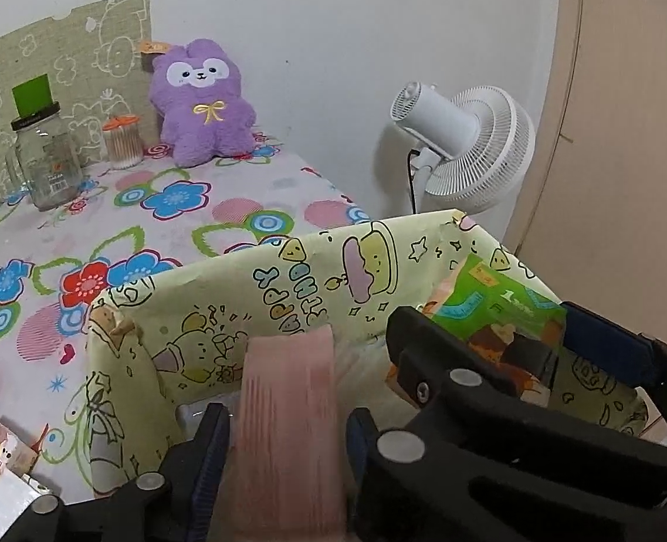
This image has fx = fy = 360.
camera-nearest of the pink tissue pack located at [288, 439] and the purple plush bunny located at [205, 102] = pink tissue pack
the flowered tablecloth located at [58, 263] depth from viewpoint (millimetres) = 287
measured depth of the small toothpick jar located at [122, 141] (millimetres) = 436
